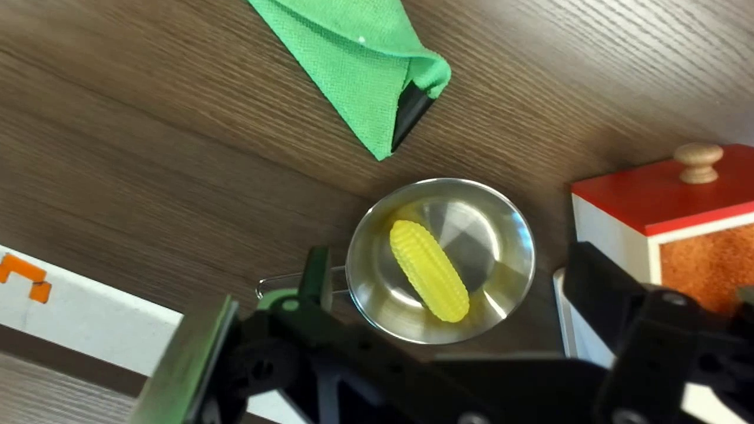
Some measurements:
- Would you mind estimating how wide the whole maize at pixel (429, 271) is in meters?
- 0.035 m
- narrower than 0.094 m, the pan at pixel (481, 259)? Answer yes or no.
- No
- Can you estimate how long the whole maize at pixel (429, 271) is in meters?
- 0.098 m
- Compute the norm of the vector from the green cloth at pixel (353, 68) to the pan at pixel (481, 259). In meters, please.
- 0.172 m
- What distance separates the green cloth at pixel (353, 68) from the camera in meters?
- 0.284 m
